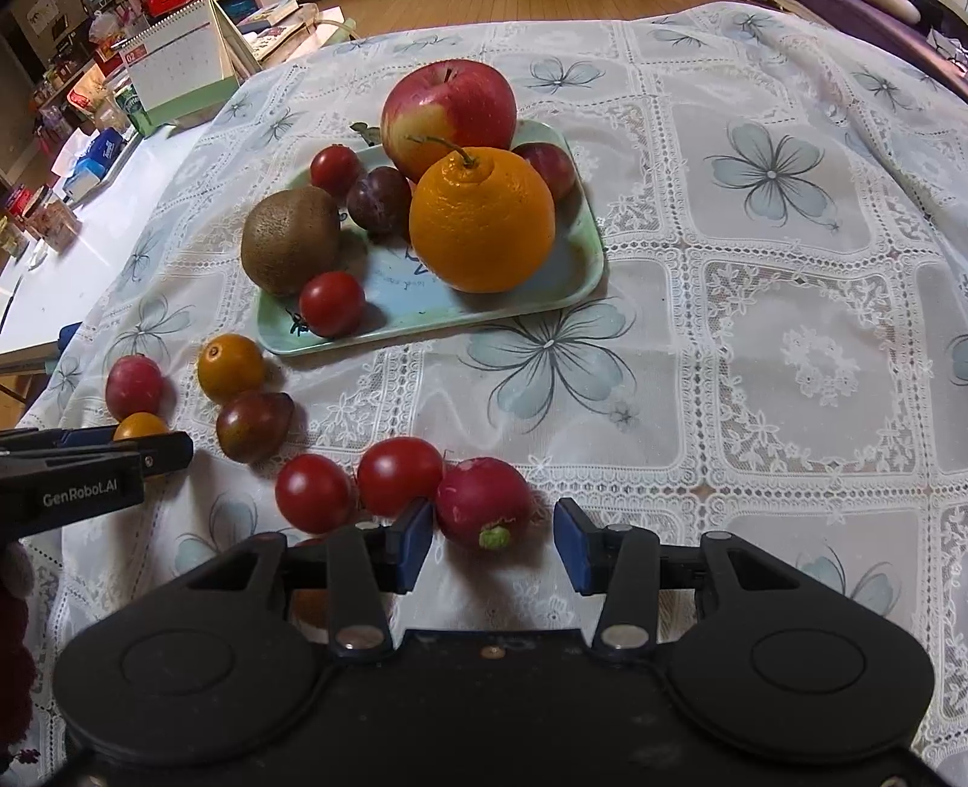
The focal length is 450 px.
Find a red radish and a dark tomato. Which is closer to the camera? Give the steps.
Red radish: at (484, 503), depth ≈ 15.3 cm
Dark tomato: at (251, 425), depth ≈ 19.0 cm
Compare the depths: 15.3 < 19.0
Closer to the camera: red radish
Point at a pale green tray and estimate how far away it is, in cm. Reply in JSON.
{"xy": [580, 181], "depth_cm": 23.6}
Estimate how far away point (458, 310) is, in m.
0.221
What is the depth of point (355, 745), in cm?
3.7
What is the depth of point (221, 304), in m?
0.243
